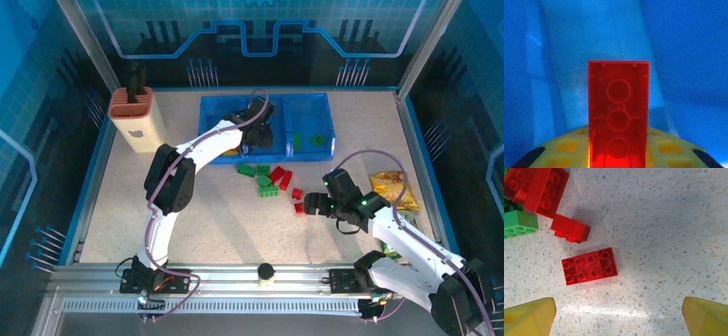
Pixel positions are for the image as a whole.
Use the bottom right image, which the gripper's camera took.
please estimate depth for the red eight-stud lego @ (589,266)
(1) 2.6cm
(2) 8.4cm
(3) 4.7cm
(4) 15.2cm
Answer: 4
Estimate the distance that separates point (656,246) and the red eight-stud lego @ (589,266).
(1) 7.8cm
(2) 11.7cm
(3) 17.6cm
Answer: 1
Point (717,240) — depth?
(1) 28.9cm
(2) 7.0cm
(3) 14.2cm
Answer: 3
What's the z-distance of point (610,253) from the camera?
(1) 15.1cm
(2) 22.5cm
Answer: 1
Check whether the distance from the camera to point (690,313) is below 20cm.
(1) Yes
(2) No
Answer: 1
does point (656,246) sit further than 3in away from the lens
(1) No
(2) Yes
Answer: 2
